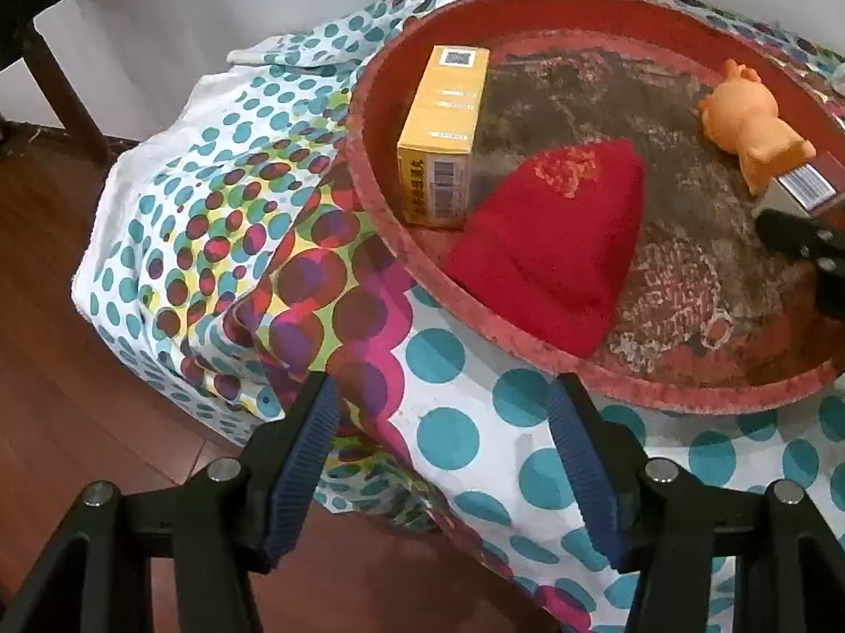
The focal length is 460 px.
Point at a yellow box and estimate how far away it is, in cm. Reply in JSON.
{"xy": [435, 146], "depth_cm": 17.8}
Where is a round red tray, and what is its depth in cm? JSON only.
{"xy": [719, 327], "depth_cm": 18.3}
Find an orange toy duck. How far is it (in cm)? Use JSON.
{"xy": [740, 116], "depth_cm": 21.7}
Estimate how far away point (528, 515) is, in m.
0.15
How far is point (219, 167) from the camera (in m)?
0.40
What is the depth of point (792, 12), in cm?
34.3
